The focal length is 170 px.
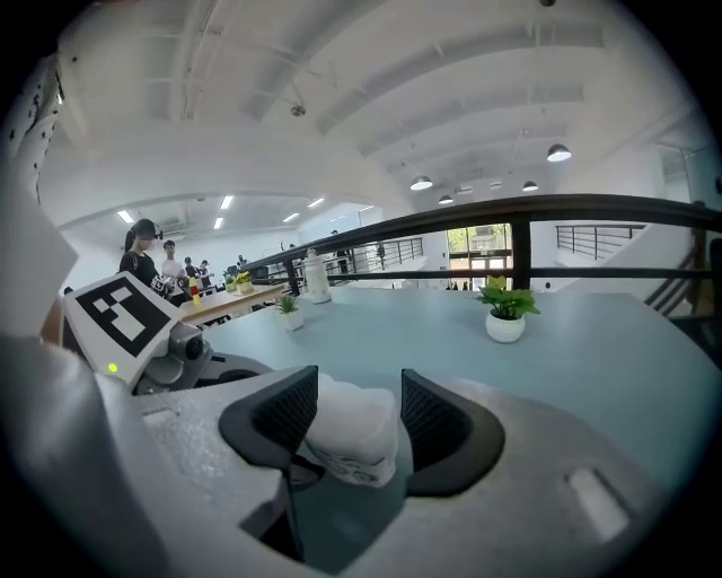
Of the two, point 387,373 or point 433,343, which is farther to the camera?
point 433,343

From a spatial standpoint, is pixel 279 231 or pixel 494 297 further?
pixel 279 231

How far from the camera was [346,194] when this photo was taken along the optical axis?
4106mm

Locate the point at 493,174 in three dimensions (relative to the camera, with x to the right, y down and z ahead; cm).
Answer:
(426.0, -346.6, 394.2)

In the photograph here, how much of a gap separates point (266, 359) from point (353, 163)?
5.09 meters

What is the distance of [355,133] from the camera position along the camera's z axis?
10.947ft

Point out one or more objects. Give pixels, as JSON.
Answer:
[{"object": "white lid", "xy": [352, 435]}]

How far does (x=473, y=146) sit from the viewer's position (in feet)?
10.96

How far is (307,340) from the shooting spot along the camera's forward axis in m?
0.35

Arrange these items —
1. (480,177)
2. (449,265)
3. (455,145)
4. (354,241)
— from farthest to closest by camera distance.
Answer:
(449,265)
(480,177)
(455,145)
(354,241)

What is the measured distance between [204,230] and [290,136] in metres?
4.41

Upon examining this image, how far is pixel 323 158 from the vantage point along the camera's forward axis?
341.0 cm

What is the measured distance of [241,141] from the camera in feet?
6.96

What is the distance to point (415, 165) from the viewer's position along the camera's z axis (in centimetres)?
451.0

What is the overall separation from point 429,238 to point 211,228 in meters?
8.11

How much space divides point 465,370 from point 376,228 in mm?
658

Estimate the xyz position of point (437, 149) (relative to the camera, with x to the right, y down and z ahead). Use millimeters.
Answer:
(2201, -3746, 3737)

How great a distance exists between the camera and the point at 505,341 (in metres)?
0.20
